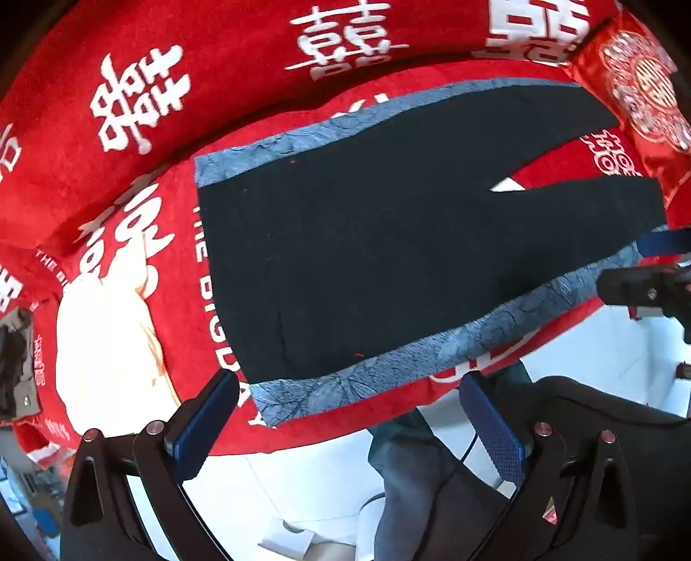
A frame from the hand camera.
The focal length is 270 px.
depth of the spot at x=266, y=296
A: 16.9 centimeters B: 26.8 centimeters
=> B: 26.8 centimeters
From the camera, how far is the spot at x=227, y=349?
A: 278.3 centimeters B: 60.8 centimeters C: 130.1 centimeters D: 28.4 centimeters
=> D: 28.4 centimeters
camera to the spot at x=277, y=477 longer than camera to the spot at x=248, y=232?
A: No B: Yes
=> B: Yes
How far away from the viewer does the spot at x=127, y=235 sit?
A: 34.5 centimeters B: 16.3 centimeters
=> A: 34.5 centimeters
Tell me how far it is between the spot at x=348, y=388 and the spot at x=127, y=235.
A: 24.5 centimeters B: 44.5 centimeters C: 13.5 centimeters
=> B: 44.5 centimeters
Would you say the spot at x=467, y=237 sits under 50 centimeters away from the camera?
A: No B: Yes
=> B: Yes
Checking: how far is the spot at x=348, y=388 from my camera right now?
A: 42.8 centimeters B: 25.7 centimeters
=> B: 25.7 centimeters
